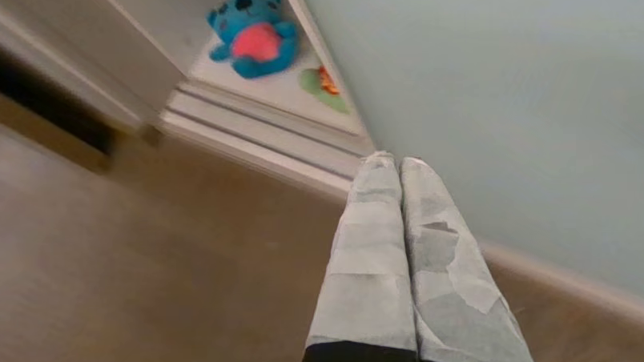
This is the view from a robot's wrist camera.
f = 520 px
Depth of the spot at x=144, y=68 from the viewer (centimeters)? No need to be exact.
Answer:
94 cm or so.
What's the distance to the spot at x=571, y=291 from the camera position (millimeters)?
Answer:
The spot at x=571, y=291 sits about 738 mm away.
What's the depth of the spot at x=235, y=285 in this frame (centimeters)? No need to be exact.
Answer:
I'd estimate 93 cm.
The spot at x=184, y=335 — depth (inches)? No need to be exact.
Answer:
It's roughly 36 in from the lens.
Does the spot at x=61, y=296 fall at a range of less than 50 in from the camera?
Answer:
Yep.
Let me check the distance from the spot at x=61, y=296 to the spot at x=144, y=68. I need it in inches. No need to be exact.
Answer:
My estimate is 19 in.
